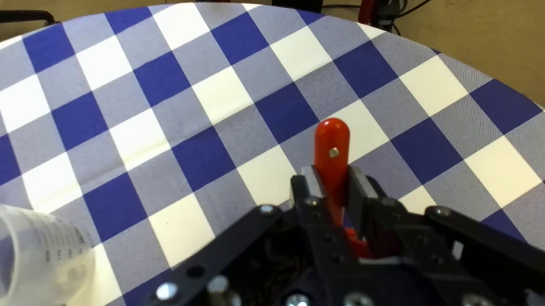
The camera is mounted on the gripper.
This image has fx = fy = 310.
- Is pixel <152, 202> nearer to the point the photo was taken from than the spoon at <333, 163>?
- No.
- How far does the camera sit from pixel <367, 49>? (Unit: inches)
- It's about 11.2in away.
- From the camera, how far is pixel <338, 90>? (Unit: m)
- 0.277m, roughly.
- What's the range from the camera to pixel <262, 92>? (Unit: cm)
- Around 27.9cm.
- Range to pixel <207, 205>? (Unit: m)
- Depth: 0.257m.
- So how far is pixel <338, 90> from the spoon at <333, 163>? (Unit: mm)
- Roughly 132mm.
